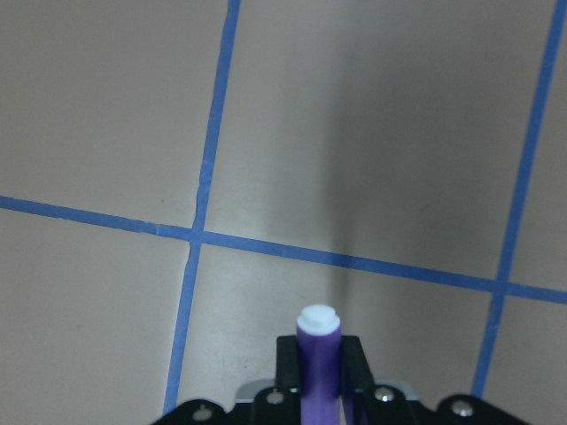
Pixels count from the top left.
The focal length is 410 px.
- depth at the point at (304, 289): 32.7 centimetres
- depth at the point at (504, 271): 31.9 centimetres
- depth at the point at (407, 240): 32.1 centimetres
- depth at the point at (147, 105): 32.3 centimetres
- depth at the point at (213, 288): 33.0 centimetres
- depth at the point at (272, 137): 32.0 centimetres
